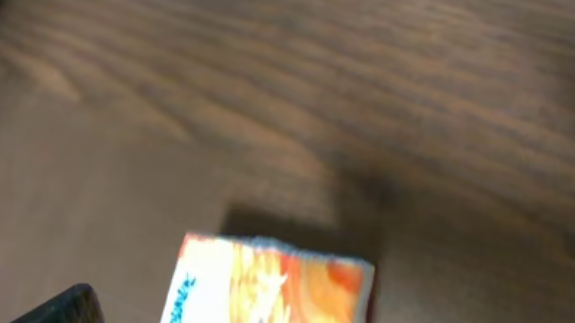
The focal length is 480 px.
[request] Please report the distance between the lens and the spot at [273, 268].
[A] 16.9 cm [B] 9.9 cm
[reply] A
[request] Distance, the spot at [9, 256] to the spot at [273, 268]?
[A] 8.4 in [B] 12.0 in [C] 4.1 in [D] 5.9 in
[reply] D
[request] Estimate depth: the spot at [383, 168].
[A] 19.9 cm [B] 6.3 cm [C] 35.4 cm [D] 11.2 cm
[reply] A
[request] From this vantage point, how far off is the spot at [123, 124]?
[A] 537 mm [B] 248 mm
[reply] B
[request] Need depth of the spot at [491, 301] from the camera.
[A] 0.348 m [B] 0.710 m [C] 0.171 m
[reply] C
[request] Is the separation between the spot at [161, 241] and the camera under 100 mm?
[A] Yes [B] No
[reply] B
